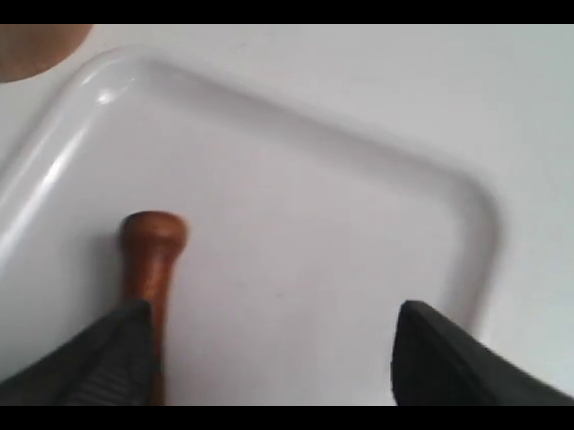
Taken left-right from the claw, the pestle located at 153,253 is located 4.1 centimetres left.
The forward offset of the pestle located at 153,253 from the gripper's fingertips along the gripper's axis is 6.4 centimetres.
